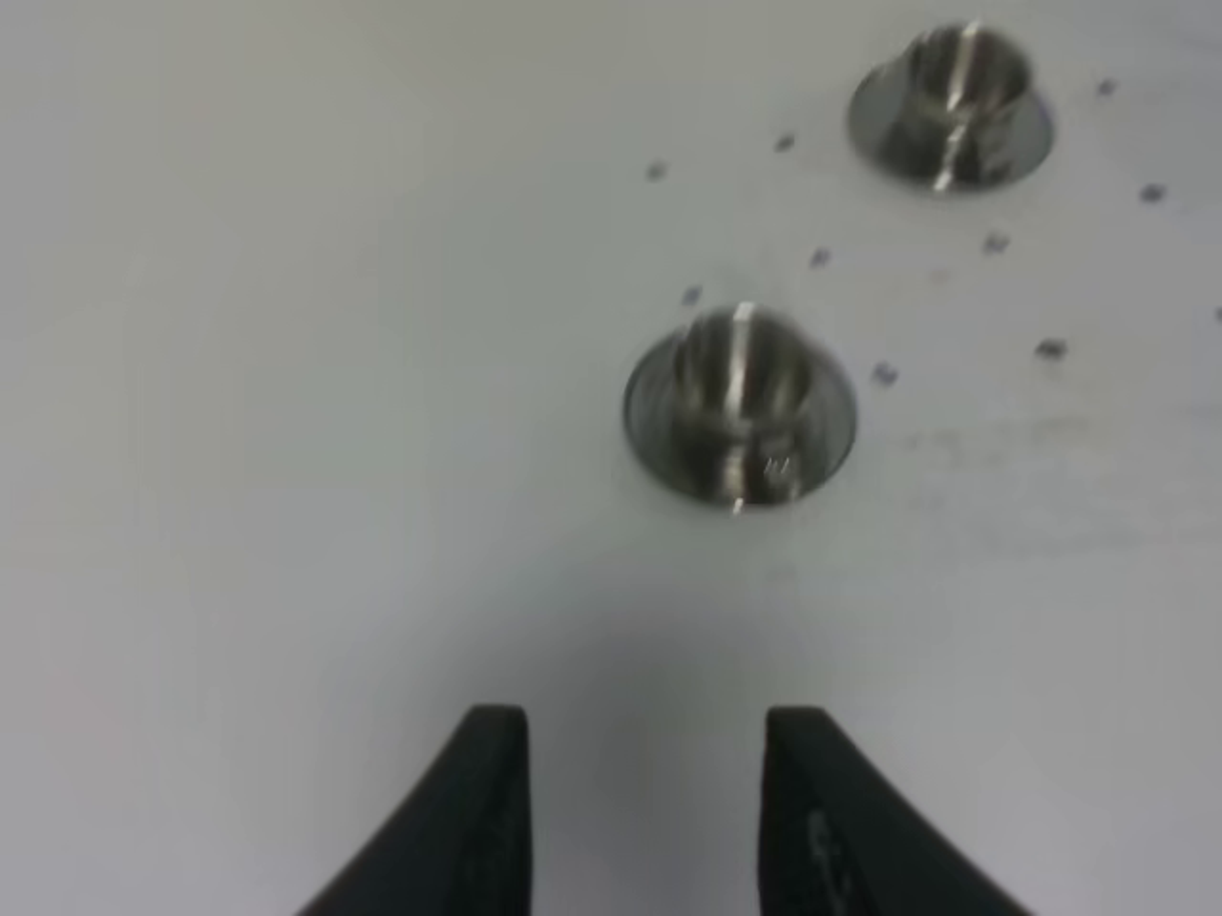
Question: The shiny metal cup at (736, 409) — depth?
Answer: The shiny metal cup at (736, 409) sits about 477 mm away.

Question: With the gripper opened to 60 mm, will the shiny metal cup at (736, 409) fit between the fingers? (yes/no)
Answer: No.

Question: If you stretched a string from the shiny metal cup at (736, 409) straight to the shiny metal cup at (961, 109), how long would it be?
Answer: About 203 mm.

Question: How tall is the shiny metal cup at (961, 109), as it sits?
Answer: It's 42 mm tall.

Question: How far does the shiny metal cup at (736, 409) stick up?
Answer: Its top is 40 mm up.

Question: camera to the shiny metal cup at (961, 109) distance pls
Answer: It's 558 mm away.

